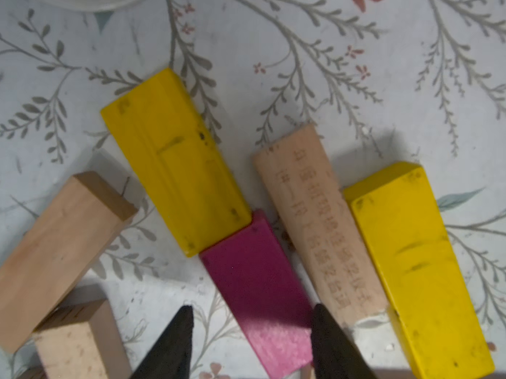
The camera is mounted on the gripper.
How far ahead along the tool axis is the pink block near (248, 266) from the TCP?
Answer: 0.007m.
